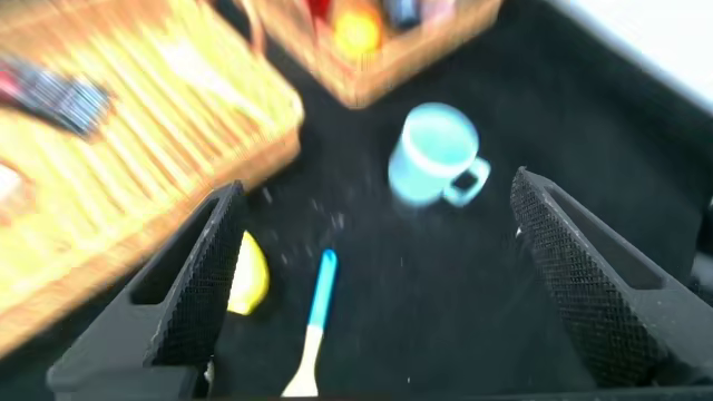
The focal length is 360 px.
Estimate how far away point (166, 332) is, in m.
0.071
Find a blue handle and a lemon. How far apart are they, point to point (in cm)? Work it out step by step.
Blue handle: pixel (328, 266), depth ≈ 37.4 cm
Lemon: pixel (251, 280), depth ≈ 32.2 cm
Gap in the image plane ≈ 6.6 cm
Depth gap = 37.4 − 32.2 = 5.2 cm
Total distance = √(gap in the image plane² + depth gap²) = √(6.6² + 5.2²) = 8.4 cm
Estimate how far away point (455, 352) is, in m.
0.373
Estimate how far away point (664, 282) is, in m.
0.078
